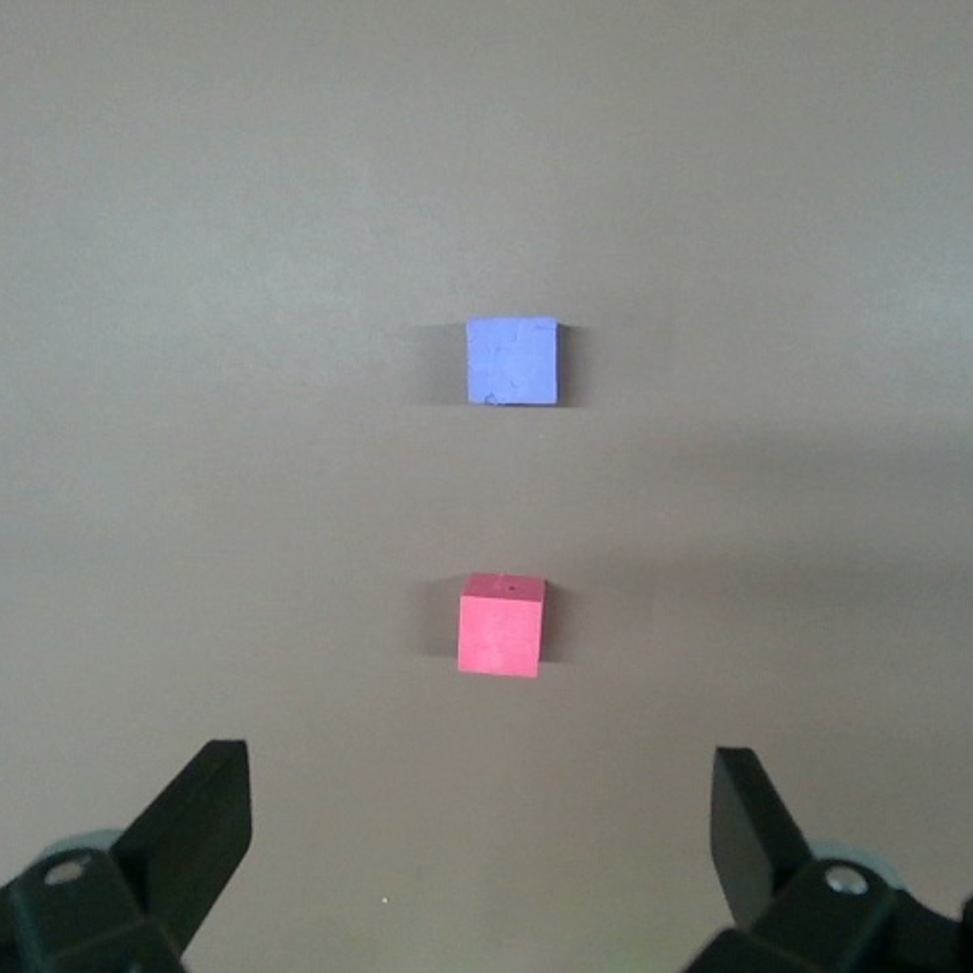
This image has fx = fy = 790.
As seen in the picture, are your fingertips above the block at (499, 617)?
No.

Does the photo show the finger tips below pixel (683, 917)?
No.

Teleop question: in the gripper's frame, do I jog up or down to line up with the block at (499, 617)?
Down.

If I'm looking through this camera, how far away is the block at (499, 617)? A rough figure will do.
Around 58 cm.

